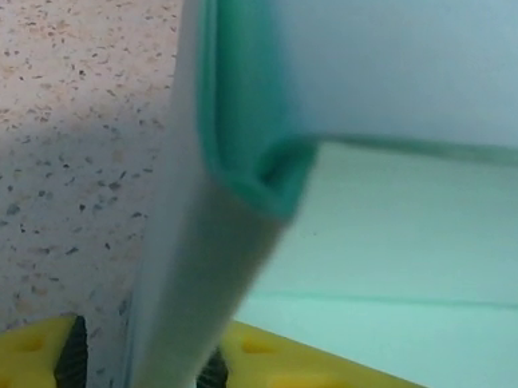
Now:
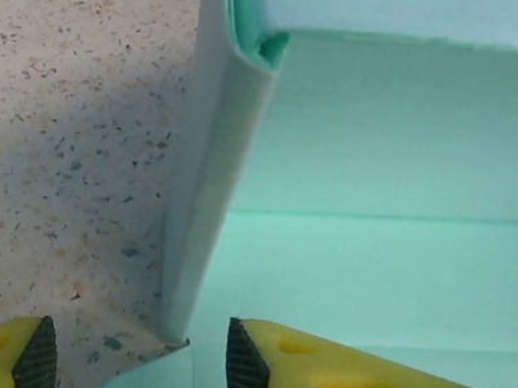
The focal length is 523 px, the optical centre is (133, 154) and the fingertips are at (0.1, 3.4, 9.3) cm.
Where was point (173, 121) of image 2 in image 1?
[128, 158]
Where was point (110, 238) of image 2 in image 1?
[47, 299]
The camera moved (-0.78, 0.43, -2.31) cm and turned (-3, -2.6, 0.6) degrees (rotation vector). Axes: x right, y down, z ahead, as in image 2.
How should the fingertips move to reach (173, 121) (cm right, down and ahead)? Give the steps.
Same point in image 1: (128, 158)
Lens distortion: small
With the camera's turn undone = (128, 158) rotated by (3, 2.6, -0.6) degrees = (152, 131)
Disparity in x = 152 - 173 = -21 px
Pixels from centre = 152 - 133 = 19 px
Depth = (focal length * move right - pixels from centre * move ahead) / disparity = (523 * (-0.78) - 19 * (-2.31)) / (-21) = (-407.94 - (-43.89)) / (-21) = -364.05 / (-21) = 17.3 cm
Right of the camera = (x - centre x) * depth / focal length = (173 - 133) * 17.3 / 523 = 1.3 cm
Down from the camera = (y - centre y) * depth / focal length = (121 - 154) * 17.3 / 523 = -1.1 cm
Offset = (right, down, depth) - fingertips = (1.3, -1.1, 17.3) - (0.1, 3.4, 9.3) = (1.2, -4.5, 8.0) cm
If I closed now, would that point be between the fingertips? no
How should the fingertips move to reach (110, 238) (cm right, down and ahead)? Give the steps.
Same point in image 1: (47, 299)
Lens distortion: small
With the camera's turn undone = (47, 299) rotated by (3, 2.6, -0.6) degrees = (74, 270)
Disparity in x = 74 - 110 = -36 px
Pixels from centre = 74 - 133 = -59 px
Depth = (focal length * move right - pixels from centre * move ahead) / disparity = (523 * (-0.78) - (-59) * (-2.31)) / (-36) = (-407.94 - 136.29) / (-36) = -544.23 / (-36) = 15.1 cm
Right of the camera = (x - centre x) * depth / focal length = (110 - 133) * 15.1 / 523 = -0.7 cm
Down from the camera = (y - centre y) * depth / focal length = (238 - 154) * 15.1 / 523 = 2.4 cm
Offset = (right, down, depth) - fingertips = (-0.7, 2.4, 15.1) - (0.1, 3.4, 9.3) = (-0.8, -1.0, 5.8) cm
If I closed now, would that point be between the fingertips? no
